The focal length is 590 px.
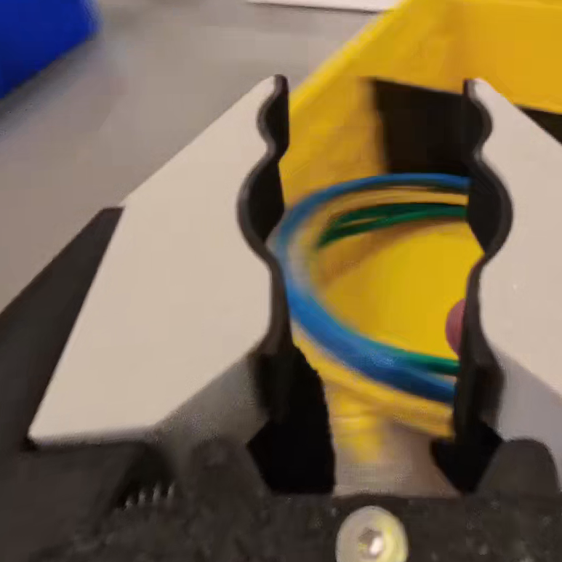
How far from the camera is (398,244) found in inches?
12.68

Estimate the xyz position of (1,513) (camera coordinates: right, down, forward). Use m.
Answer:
(-0.025, 0.020, 0.068)

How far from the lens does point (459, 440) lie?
0.789 ft

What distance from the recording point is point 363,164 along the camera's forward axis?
334mm

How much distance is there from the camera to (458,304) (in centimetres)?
27.4

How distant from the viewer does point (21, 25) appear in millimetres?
536

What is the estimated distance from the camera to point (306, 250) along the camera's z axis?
0.943ft

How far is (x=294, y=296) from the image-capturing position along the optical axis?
221mm

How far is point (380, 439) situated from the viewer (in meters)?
0.270

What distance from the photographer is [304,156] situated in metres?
0.282
